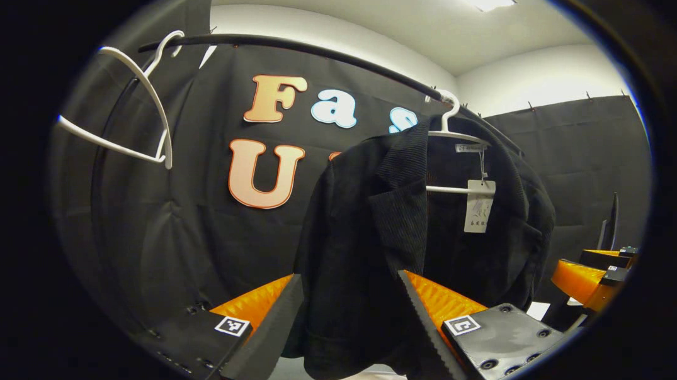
the spot at (x=386, y=68) or the spot at (x=271, y=240) in front:
the spot at (x=386, y=68)
the spot at (x=432, y=259) / the spot at (x=271, y=240) distance:
668 millimetres
the spot at (x=187, y=106) rearward offset from the spot at (x=432, y=259):
381 millimetres
distance camera to the spot at (x=378, y=299):
254 millimetres
viewer distance to the spot at (x=211, y=71):
712 millimetres
